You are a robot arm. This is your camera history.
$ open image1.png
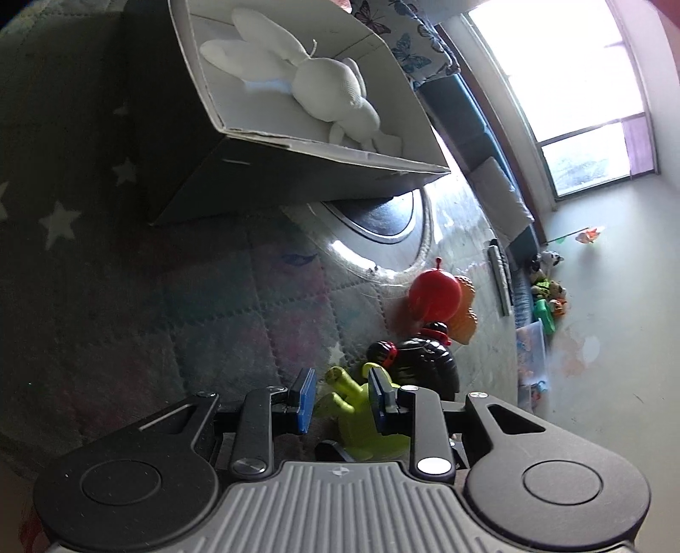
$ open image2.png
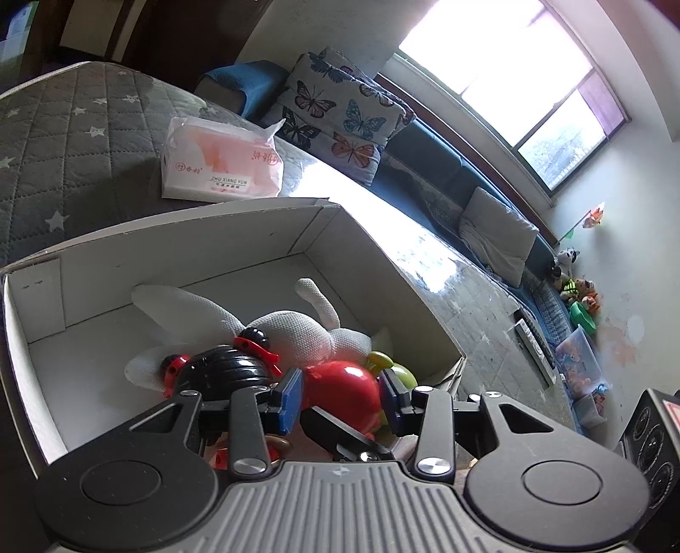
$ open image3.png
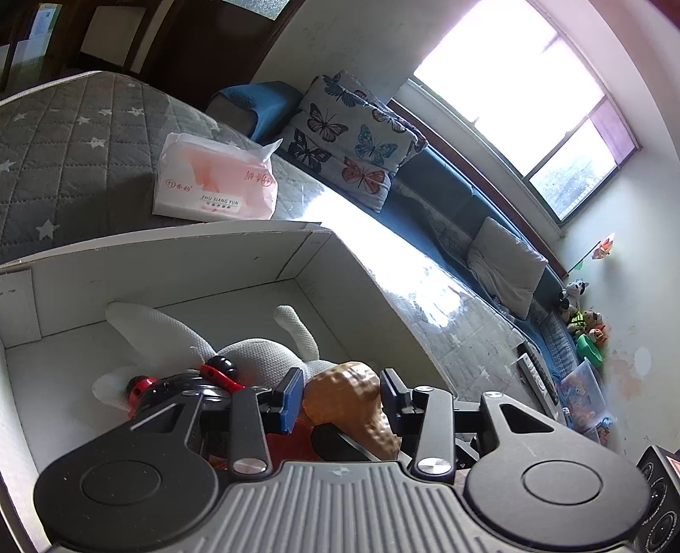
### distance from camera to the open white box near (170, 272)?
The distance from the camera to the open white box near (170, 272) is 18.2 cm.

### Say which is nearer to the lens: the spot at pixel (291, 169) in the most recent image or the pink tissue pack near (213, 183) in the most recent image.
Comparing the spot at pixel (291, 169) in the most recent image with the pink tissue pack near (213, 183) in the most recent image, the nearer to the camera is the pink tissue pack near (213, 183) in the most recent image.

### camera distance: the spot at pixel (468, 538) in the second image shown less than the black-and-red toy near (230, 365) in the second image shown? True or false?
true

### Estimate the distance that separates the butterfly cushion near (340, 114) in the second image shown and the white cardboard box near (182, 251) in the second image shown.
The direct distance between the butterfly cushion near (340, 114) in the second image shown and the white cardboard box near (182, 251) in the second image shown works out to 143.4 cm.

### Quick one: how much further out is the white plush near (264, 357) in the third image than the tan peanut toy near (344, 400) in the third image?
Relative to the tan peanut toy near (344, 400) in the third image, the white plush near (264, 357) in the third image is further back by 3.1 cm.

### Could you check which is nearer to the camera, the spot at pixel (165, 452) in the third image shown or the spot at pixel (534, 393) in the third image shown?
The nearer to the camera, of the spot at pixel (165, 452) in the third image shown and the spot at pixel (534, 393) in the third image shown, is the spot at pixel (165, 452) in the third image shown.

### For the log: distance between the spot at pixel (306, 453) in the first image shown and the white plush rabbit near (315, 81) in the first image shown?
The distance of the spot at pixel (306, 453) in the first image shown from the white plush rabbit near (315, 81) in the first image shown is about 25.1 cm.

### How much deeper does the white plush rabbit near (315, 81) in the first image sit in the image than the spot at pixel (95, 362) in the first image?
Measured from the camera, the white plush rabbit near (315, 81) in the first image sits behind the spot at pixel (95, 362) in the first image by 9.6 cm.

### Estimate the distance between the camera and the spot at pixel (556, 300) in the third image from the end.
From the look of it, the spot at pixel (556, 300) in the third image from the end is 201.9 cm from the camera.

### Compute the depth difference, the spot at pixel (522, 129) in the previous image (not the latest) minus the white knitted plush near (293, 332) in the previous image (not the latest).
From the camera, the spot at pixel (522, 129) in the previous image (not the latest) is more distant than the white knitted plush near (293, 332) in the previous image (not the latest) by 203.1 cm.

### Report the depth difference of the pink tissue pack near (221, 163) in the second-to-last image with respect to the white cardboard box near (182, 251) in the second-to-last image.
Compared with the white cardboard box near (182, 251) in the second-to-last image, the pink tissue pack near (221, 163) in the second-to-last image is farther from the lens by 7.1 cm.

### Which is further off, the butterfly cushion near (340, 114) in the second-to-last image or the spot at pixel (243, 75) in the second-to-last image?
Between the spot at pixel (243, 75) in the second-to-last image and the butterfly cushion near (340, 114) in the second-to-last image, the one that lies farther from the camera is the butterfly cushion near (340, 114) in the second-to-last image.

